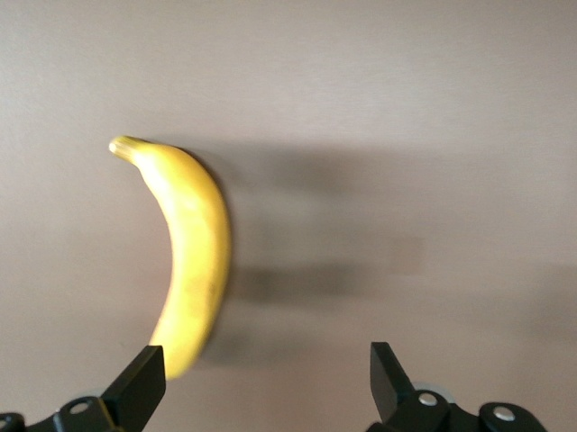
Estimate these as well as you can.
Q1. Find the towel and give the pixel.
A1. not in this picture

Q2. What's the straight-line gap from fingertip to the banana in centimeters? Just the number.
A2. 9.8

